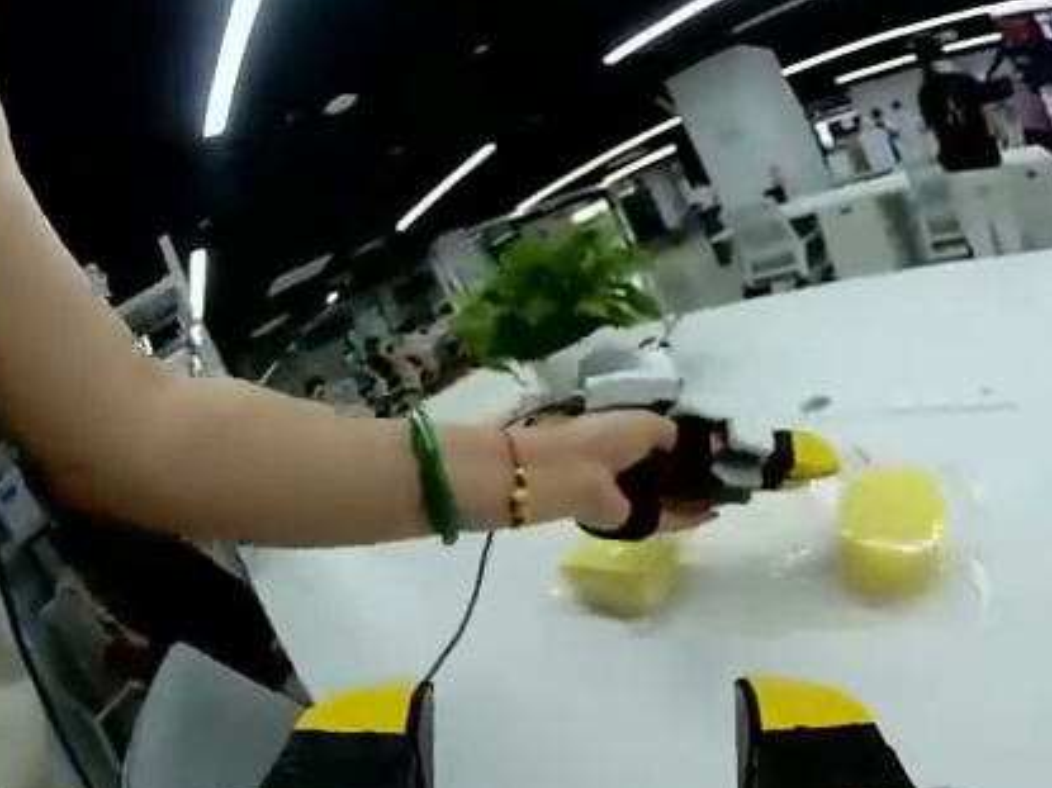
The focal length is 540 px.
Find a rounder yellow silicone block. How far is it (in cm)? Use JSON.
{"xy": [891, 515], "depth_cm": 32.0}
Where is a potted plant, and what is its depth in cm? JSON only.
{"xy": [553, 295], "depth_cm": 84.8}
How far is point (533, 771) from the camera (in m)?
0.308
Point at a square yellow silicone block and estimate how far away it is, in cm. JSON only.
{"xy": [619, 578], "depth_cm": 41.2}
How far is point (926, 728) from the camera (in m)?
0.210
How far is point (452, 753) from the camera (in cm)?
34.9
